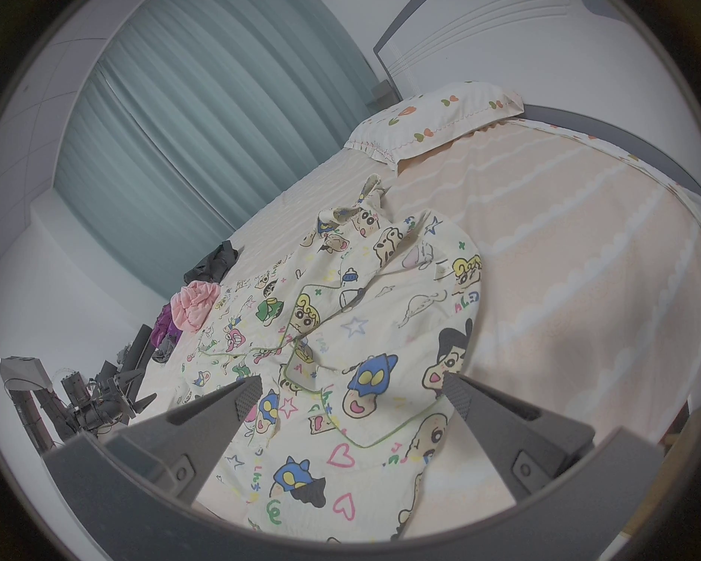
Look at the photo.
Tell me how far it is between the spot at pixel (258,444) and the spot at pixel (333,408). Give it in millimetres. Tell me briefly.
It comes to 115 mm.
Depth estimate for the spot at pixel (415,368), please. Give it in millimetres. Tell me briefly.
The camera is 112 mm from the spot at pixel (415,368).
Depth reading at the spot at pixel (501,298)? Give it in millimetres. Tell me briefly.
The spot at pixel (501,298) sits about 136 mm away.
Which of the two, the spot at pixel (333,408) or the spot at pixel (213,229), is further from the camera? Tell me briefly.
the spot at pixel (213,229)
Is the spot at pixel (456,428) or is the spot at pixel (258,444) the farther one from the camera? Tell me briefly.
Looks like the spot at pixel (258,444).
Report the depth value at the spot at pixel (498,294). Give it in millimetres. Tell me briefly.
Its depth is about 139 mm.
Tell me the distance between the spot at pixel (213,229) and the spot at pixel (415,368). Give it in millimetres. Tell me briefly.
That's roughly 2007 mm.
The spot at pixel (501,298) to the spot at pixel (456,428), how far? Give it in millimetres. Tell me briefly.
Roughly 107 mm in a straight line.
